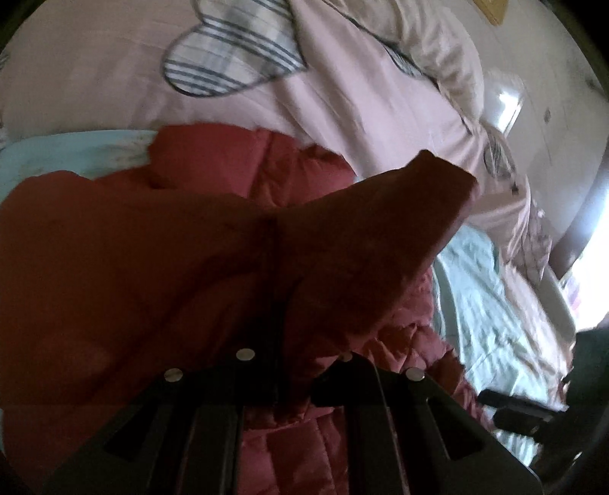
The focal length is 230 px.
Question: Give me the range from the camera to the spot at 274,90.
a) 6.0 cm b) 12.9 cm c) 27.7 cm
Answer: c

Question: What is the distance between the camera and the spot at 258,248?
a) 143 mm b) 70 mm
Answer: a

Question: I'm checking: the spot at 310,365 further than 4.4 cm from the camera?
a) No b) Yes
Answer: b

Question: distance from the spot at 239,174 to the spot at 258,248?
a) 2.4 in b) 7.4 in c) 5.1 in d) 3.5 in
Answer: c

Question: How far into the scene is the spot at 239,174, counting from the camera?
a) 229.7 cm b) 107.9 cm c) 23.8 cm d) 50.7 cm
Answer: c

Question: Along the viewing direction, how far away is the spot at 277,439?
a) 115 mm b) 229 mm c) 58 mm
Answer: a

